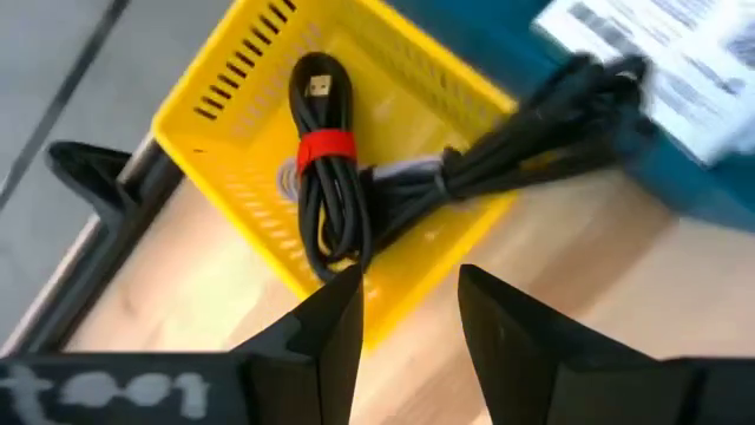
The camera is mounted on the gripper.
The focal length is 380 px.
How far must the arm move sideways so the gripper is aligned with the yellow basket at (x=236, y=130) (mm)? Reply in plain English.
In the left-right direction, the yellow basket at (x=236, y=130) is displaced from the claw by 88 mm to the left.

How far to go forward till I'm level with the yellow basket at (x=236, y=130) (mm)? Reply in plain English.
Depth-wise, along the approach, the yellow basket at (x=236, y=130) lies in front of the fingers by 114 mm.

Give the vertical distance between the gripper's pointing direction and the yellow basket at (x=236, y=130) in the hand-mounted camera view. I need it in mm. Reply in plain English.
The vertical component of the yellow basket at (x=236, y=130)'s offset from the gripper axis, in the wrist image, is 28 mm up.

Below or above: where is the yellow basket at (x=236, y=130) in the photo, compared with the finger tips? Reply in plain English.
The yellow basket at (x=236, y=130) appears above the finger tips in the photo.

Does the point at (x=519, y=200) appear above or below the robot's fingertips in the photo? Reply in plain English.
The point at (x=519, y=200) appears above the robot's fingertips in the photo.

